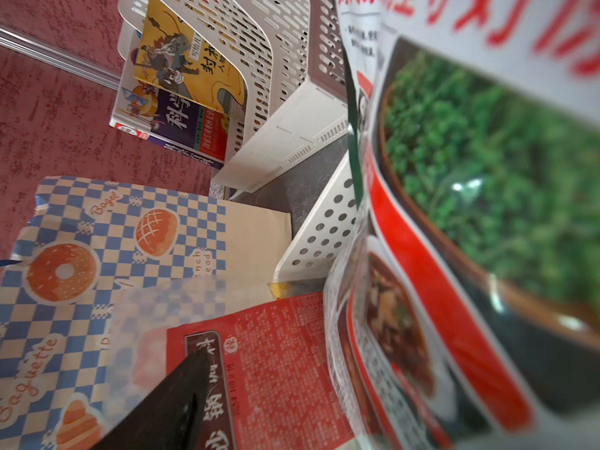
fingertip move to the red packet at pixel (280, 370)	left: 17 mm, then down: 72 mm, then forward: 47 mm
